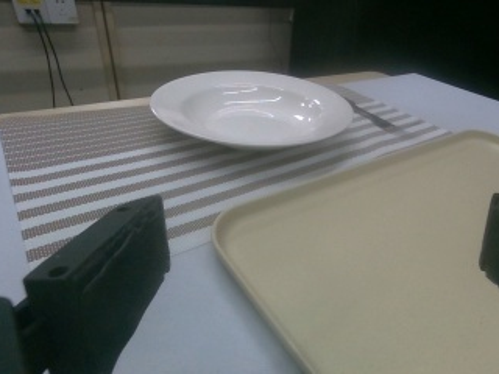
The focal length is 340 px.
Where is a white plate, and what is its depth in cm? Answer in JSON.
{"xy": [240, 109], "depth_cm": 41.2}
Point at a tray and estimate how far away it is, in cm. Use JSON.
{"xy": [351, 251], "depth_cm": 23.1}
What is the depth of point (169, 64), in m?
1.483
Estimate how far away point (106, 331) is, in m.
0.065
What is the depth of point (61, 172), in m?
0.281
